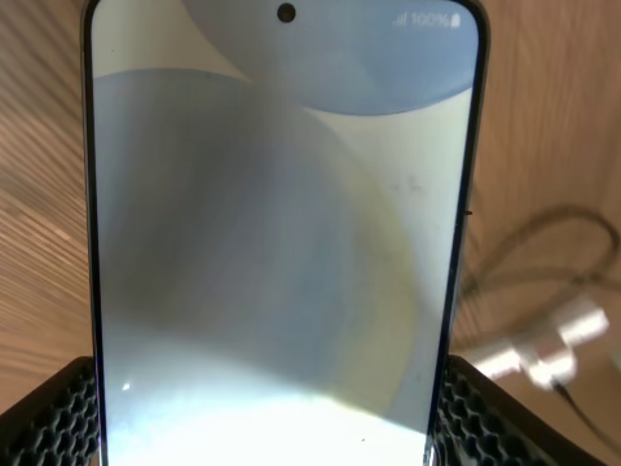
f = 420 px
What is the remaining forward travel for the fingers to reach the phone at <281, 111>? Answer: 6 millimeters more.
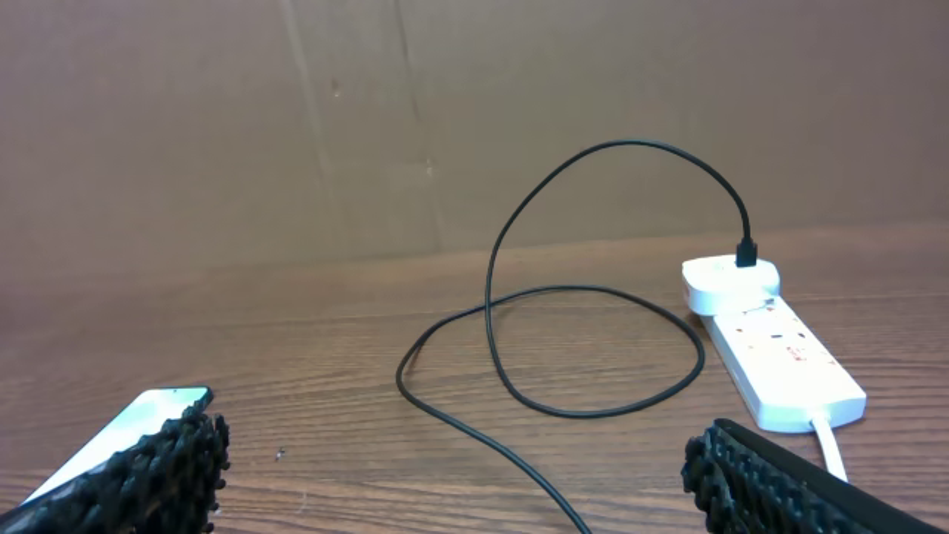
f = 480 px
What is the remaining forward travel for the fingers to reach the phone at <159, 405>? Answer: 261 millimeters more.
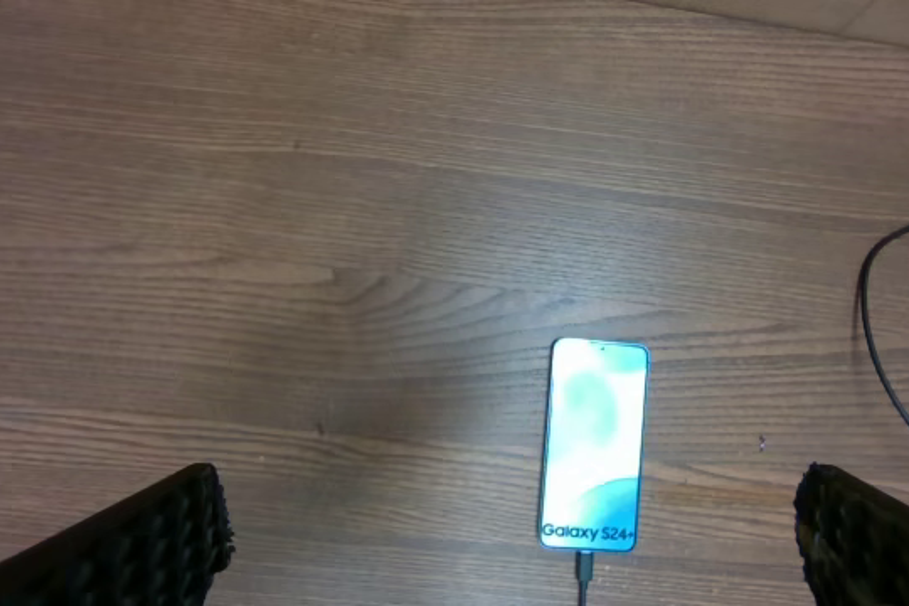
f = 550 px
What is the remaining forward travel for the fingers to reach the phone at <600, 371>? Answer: 285 millimeters more.
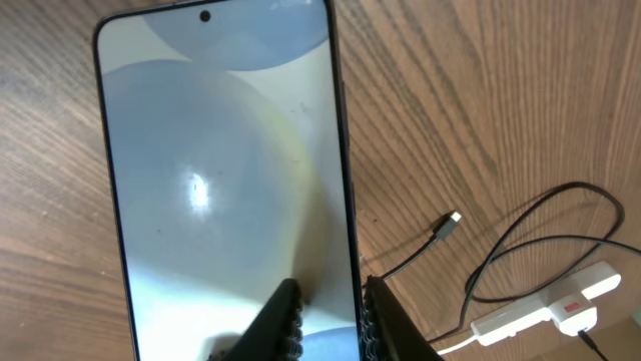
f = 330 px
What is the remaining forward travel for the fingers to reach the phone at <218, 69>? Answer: 12 millimeters more.
